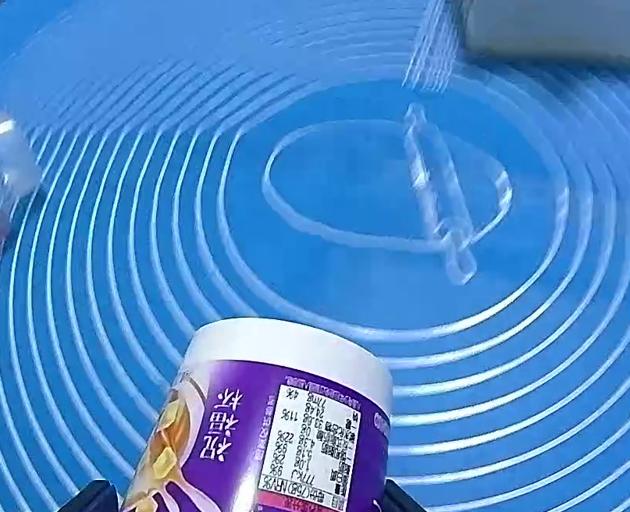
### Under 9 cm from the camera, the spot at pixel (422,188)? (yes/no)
no

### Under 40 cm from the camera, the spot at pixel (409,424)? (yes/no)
yes

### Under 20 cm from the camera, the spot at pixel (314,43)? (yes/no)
no

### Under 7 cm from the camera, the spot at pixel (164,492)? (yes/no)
no

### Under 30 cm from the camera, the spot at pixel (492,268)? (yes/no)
yes

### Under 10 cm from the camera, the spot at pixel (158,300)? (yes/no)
no

